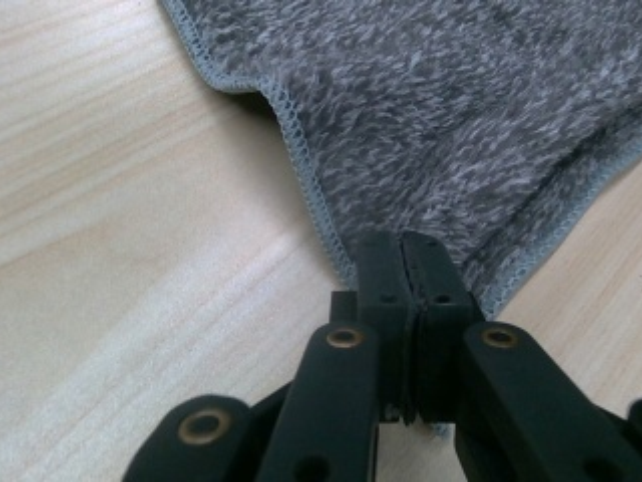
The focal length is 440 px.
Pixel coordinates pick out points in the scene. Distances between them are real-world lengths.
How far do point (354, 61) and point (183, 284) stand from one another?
0.079m

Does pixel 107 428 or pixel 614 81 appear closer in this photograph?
pixel 107 428

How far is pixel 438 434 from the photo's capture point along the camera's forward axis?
93 millimetres

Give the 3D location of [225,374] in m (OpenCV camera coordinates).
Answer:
(-0.022, 0.031, 0.103)

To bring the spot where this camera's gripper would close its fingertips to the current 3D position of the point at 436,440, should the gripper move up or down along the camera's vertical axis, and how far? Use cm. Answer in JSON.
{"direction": "down", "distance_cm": 3.7}

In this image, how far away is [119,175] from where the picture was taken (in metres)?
0.119

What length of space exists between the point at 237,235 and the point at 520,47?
0.125 metres

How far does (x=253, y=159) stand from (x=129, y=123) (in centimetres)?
3.6

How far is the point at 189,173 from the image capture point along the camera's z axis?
0.400 ft

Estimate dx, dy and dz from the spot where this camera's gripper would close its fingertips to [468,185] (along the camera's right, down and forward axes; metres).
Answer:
(0.021, -0.022, 0.002)

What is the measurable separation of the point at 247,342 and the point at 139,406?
26 mm

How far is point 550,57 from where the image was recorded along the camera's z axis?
0.508 feet

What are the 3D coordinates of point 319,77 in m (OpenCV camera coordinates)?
(0.000, -0.045, 0.119)

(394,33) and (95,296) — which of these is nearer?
(95,296)

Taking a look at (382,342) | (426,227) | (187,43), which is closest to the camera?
(382,342)

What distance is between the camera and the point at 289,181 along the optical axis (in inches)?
4.56

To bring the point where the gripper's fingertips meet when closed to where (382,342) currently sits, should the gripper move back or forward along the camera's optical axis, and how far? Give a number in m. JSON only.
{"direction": "back", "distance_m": 0.036}

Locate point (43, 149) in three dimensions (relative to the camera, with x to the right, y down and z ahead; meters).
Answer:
(-0.072, -0.024, 0.119)

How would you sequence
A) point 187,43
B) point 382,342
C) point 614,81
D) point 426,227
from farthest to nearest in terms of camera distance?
point 614,81 → point 187,43 → point 426,227 → point 382,342

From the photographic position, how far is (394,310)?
0.075 m

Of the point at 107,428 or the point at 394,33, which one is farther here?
the point at 394,33

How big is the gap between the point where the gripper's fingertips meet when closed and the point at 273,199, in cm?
3.8

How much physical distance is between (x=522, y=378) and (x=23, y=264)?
0.360 feet

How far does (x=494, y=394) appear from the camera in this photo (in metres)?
0.056

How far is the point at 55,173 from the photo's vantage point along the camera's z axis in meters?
0.117

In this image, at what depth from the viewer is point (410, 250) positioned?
0.304 ft

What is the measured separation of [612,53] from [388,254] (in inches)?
5.57
